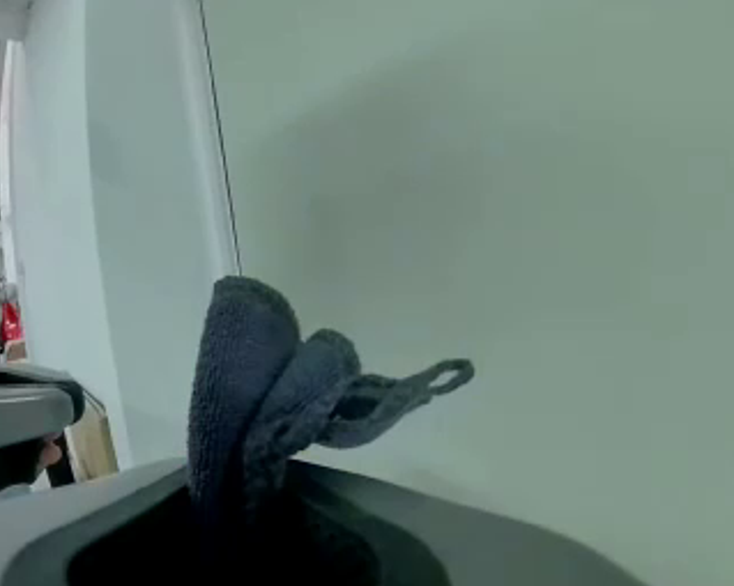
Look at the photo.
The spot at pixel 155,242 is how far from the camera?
0.448 metres
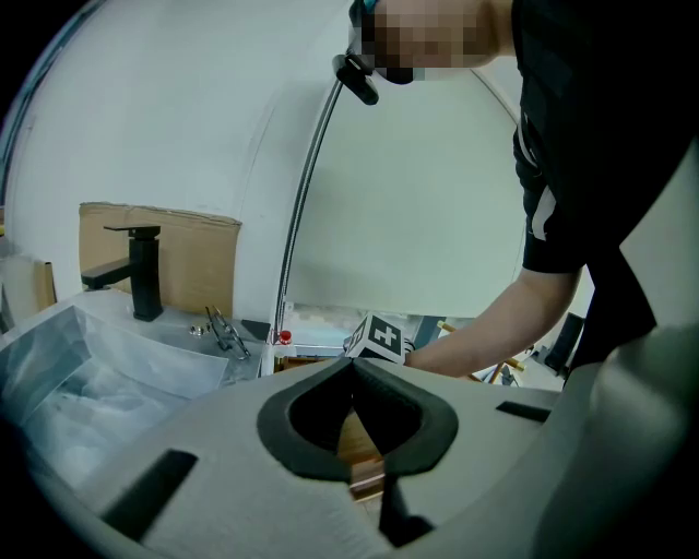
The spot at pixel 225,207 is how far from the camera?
0.275 metres
